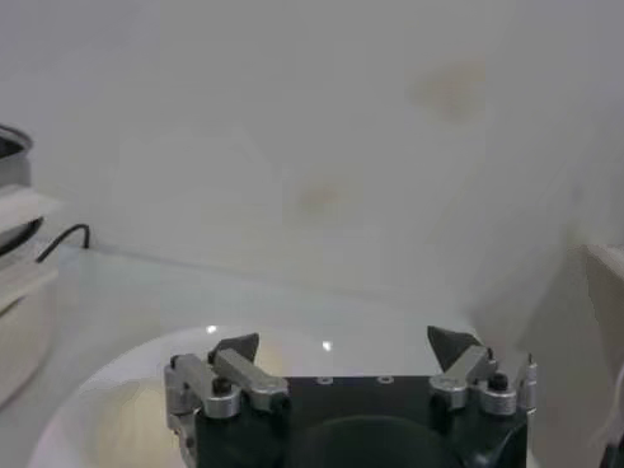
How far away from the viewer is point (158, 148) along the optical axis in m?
0.619

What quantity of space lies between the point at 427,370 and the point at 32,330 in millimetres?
426

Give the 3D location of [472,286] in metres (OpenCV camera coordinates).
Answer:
(0.255, 0.084, 0.656)

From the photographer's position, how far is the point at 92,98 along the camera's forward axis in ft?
1.980

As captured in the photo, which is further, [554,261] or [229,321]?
[554,261]

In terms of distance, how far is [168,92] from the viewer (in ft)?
1.938

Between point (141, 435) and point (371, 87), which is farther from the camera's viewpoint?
point (371, 87)

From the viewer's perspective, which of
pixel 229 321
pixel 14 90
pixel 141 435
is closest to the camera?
pixel 141 435

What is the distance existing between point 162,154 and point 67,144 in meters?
0.142

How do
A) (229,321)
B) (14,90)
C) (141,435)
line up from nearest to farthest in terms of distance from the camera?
(141,435) < (229,321) < (14,90)

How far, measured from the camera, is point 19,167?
35.2 centimetres

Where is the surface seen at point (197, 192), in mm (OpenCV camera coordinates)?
(-171, -62, 636)

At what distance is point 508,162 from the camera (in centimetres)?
58.7

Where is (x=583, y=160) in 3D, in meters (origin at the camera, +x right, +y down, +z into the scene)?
(0.386, -0.104, 0.579)

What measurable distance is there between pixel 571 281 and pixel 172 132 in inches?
25.53

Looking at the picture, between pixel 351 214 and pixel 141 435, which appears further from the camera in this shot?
pixel 351 214

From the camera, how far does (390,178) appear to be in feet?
1.992

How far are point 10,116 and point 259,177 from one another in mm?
374

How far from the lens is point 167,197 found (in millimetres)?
643

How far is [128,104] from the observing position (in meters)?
0.601

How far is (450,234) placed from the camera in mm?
629

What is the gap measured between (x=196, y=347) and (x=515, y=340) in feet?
1.699

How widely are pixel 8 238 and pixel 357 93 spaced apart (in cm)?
42.9
